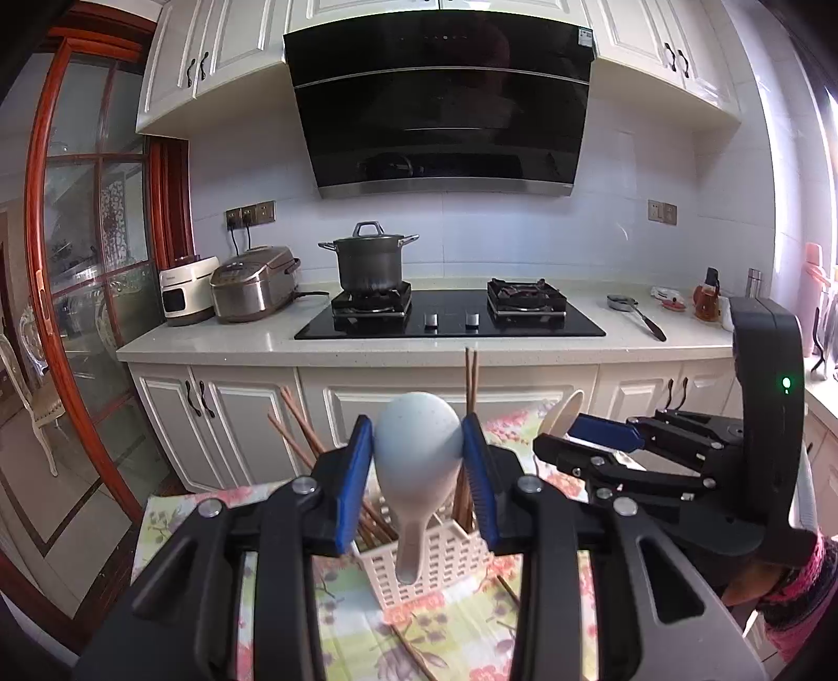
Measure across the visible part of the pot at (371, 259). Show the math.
Actual span ≈ 25.6 cm
Edge pixels: (339, 274), (417, 234)
Apparent span = √((417 − 339)² + (274 − 234)²) = 88 px
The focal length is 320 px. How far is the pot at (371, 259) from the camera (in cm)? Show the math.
Distance = focal length × actual span / apparent span = 320 × 25.6 / 88 = 93.1 cm
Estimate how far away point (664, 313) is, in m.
0.886
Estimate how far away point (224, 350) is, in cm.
74.6
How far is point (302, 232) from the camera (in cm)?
118.7
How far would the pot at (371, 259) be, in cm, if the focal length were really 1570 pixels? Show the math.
Distance = focal length × actual span / apparent span = 1570 × 25.6 / 88 = 456.7 cm
